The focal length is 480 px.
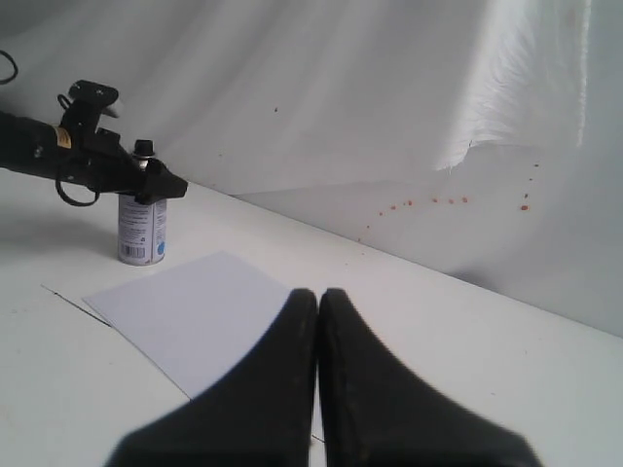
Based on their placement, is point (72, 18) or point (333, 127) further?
point (72, 18)

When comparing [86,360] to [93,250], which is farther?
[93,250]

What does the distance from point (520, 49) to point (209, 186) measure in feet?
1.88

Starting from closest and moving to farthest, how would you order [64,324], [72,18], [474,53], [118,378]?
[118,378] < [64,324] < [474,53] < [72,18]

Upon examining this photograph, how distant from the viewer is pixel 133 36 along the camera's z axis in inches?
34.53

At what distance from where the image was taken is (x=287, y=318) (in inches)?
3.85

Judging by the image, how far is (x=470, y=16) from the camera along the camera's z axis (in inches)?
23.15

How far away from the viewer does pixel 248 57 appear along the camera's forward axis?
0.78m

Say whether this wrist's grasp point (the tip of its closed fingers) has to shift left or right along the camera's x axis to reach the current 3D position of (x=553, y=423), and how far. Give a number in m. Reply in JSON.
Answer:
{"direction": "right", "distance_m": 0.242}

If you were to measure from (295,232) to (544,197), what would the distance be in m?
0.38

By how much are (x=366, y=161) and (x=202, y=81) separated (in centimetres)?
32.8

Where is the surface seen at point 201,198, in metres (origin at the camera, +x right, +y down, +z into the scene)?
(-0.197, -0.026, 0.871)

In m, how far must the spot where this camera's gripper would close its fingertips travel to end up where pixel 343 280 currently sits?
0.56

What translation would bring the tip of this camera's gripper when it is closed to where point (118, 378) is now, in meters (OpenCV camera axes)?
(-0.180, 0.120, 0.328)

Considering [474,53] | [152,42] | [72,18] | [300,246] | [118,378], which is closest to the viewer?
[118,378]

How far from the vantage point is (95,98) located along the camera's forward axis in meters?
0.54

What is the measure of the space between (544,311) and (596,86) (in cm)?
31.4

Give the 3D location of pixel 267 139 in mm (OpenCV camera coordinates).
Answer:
(-74, -125, 812)

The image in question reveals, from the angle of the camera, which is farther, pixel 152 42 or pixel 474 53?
pixel 152 42

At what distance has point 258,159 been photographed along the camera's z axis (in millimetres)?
835

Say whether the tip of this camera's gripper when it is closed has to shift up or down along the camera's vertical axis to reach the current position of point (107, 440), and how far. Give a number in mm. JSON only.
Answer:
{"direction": "down", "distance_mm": 148}

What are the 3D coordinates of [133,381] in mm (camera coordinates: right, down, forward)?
(-163, 156, 447)

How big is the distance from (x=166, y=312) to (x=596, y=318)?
0.57m

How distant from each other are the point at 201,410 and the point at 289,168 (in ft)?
2.47

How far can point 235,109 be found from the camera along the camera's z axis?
823 millimetres

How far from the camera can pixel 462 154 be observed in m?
0.63

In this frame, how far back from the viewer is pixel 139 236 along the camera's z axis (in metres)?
0.61
